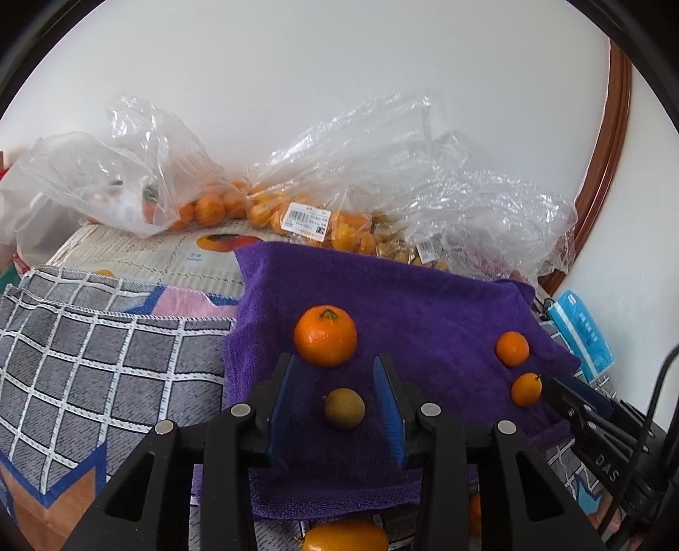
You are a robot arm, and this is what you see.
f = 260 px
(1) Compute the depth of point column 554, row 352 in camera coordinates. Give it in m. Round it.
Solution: 0.22
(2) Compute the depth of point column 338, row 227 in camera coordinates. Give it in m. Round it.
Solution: 0.30
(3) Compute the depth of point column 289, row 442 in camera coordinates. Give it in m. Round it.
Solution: 0.13
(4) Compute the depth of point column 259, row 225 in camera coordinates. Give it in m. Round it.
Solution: 0.31
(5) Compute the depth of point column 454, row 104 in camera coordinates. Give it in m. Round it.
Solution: 0.30
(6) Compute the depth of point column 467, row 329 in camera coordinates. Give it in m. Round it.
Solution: 0.26
